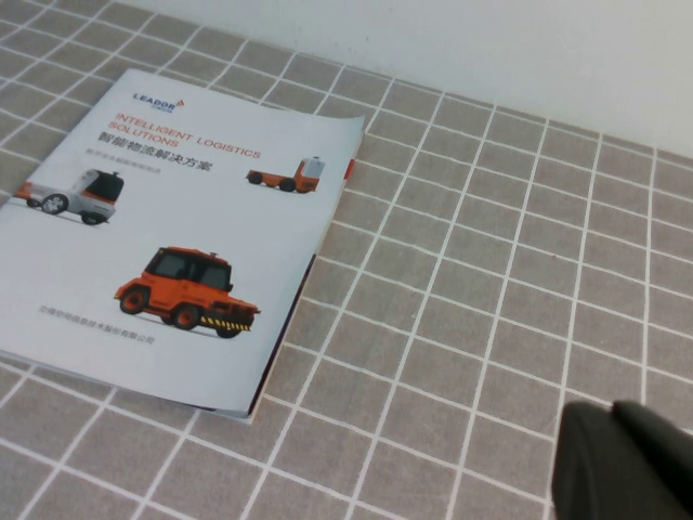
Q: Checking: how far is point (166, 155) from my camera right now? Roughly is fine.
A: 50 cm from the camera.
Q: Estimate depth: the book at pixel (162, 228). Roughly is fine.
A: Estimated at 45 cm.
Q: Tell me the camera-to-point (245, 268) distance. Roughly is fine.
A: The camera is 44 cm from point (245, 268).
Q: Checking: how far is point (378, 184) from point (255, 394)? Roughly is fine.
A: 21 cm
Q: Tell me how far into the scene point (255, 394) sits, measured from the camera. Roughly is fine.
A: Looks like 37 cm.
